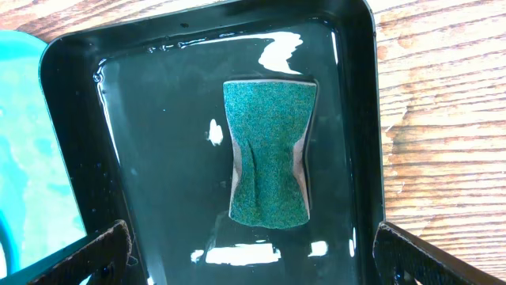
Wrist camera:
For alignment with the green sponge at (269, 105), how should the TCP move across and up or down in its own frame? It's 1.1 cm to the right and 2.8 cm up in the gripper's frame.
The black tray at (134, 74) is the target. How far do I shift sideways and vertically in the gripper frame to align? In the gripper frame, pointing the fingers straight at the black tray at (134, 74) calls for a shift of 8.3 cm to the left and 3.9 cm up.
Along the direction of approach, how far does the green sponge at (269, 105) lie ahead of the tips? Still 7.3 cm.
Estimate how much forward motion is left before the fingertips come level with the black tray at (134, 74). 11.2 cm along the approach axis.
